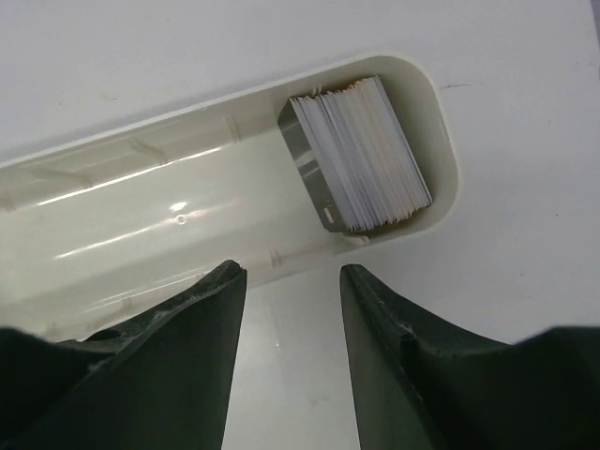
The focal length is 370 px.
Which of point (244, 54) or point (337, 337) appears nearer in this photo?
point (244, 54)

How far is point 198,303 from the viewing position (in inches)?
3.70

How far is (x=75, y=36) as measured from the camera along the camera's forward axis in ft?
0.863

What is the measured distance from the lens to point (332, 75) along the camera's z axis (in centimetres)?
20.7

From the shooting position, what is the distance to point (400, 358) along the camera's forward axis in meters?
0.069

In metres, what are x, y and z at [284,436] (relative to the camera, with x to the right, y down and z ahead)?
(-0.011, 0.167, 0.296)

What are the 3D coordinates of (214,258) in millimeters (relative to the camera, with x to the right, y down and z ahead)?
(-62, 21, 270)

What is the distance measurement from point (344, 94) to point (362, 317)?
0.150m

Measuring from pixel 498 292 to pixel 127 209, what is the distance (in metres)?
0.304

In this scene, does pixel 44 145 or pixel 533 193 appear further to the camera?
pixel 533 193

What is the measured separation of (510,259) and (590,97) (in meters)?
0.159

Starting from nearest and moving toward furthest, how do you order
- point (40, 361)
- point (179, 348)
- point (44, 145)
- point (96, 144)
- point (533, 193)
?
point (40, 361) → point (179, 348) → point (96, 144) → point (44, 145) → point (533, 193)

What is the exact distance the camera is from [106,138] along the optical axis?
0.202 meters

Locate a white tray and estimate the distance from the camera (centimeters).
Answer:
[142, 207], 26.7 centimeters

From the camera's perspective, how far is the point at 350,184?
0.214 m

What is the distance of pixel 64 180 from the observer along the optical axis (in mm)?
251

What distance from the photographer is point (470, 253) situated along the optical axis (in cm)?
30.5

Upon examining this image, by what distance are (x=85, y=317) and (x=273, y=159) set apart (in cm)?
17.9
